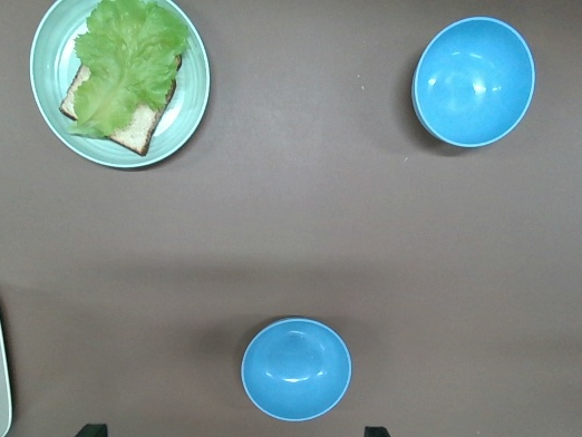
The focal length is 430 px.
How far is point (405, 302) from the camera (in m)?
0.566
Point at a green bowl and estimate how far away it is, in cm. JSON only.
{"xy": [55, 64], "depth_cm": 49.0}
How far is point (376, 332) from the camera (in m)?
0.573
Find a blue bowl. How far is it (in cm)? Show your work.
Position in the image: (474, 80)
Endpoints: (421, 60), (528, 103)
Span in the image = √((528 - 421)² + (103 - 60)²) = 115 px
True span ≈ 13.1 cm
Distance = focal length × true span / span in the image = 430 × 13.1 / 115 = 49.0 cm
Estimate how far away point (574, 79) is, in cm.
51.6
